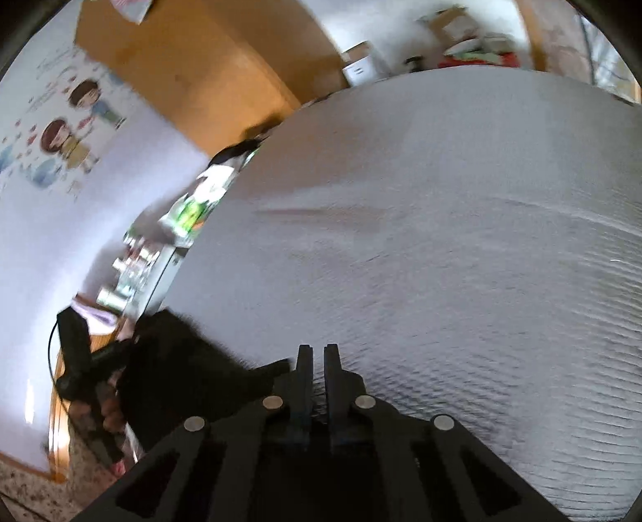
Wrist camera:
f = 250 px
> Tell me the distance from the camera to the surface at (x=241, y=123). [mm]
1009
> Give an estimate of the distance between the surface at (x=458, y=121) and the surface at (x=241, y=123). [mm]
1075
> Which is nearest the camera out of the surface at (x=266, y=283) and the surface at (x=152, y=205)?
surface at (x=266, y=283)
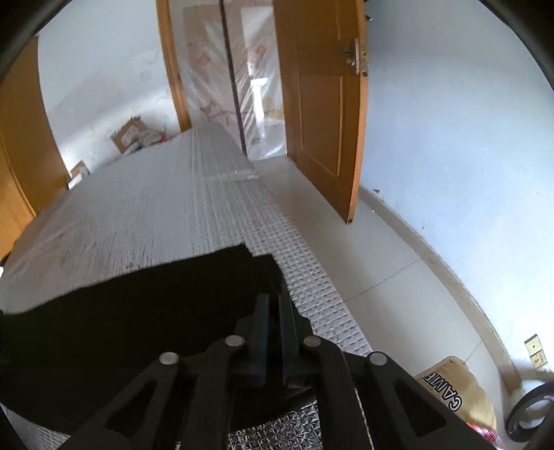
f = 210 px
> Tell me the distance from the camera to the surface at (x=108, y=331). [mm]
112
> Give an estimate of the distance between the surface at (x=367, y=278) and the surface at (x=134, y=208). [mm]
948
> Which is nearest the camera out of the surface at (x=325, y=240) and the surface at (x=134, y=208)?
surface at (x=134, y=208)
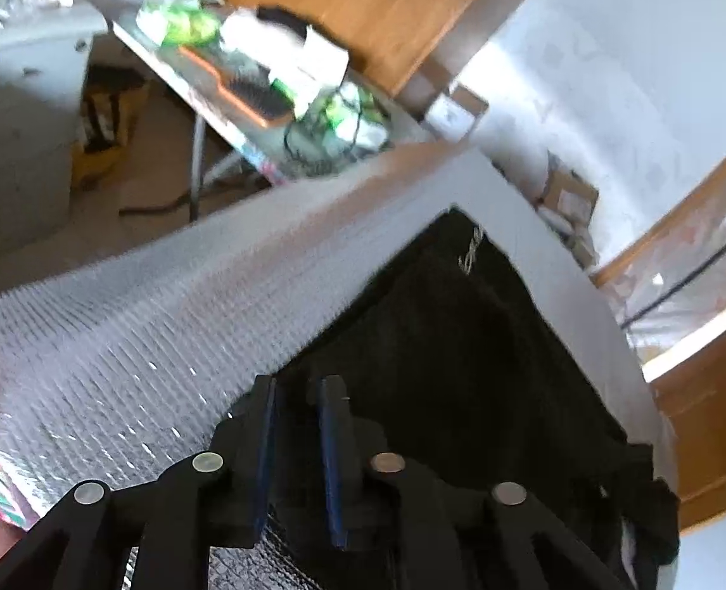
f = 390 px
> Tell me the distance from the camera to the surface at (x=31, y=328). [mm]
135
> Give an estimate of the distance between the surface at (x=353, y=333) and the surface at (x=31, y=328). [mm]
163
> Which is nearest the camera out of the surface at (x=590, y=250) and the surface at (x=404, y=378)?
surface at (x=404, y=378)
